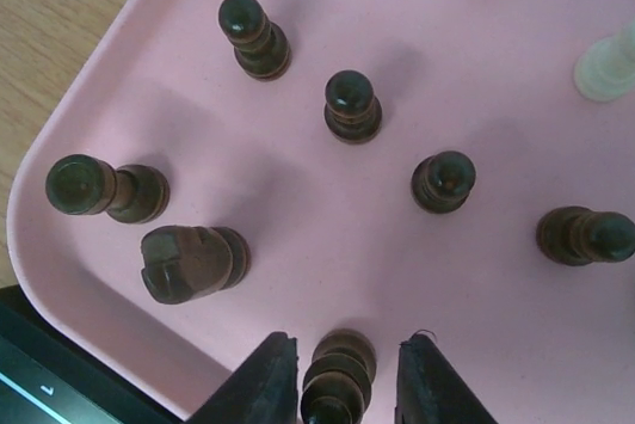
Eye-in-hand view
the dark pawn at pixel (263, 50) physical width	1.2 centimeters
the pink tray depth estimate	12.0 centimeters
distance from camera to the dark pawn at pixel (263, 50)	11.9 centimeters
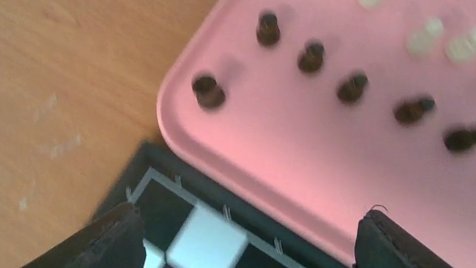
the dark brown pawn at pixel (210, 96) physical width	1.4 centimeters
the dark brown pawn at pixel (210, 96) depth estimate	19.2 centimeters
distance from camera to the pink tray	20.7 centimeters
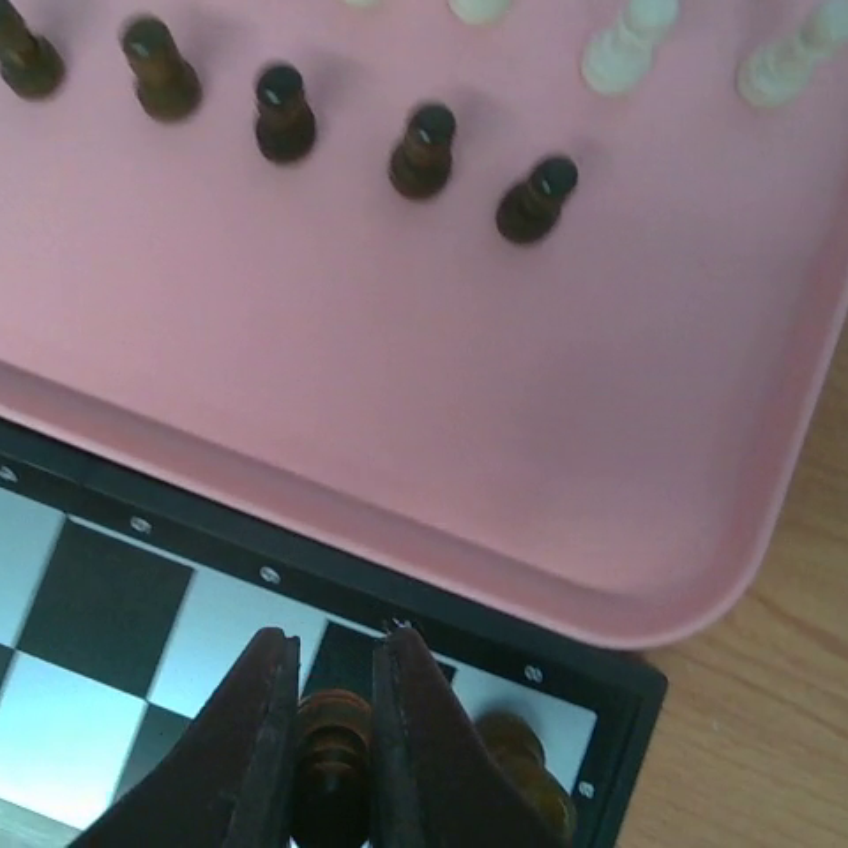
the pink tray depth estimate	17.3 centimeters
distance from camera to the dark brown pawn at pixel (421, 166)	16.2 centimeters
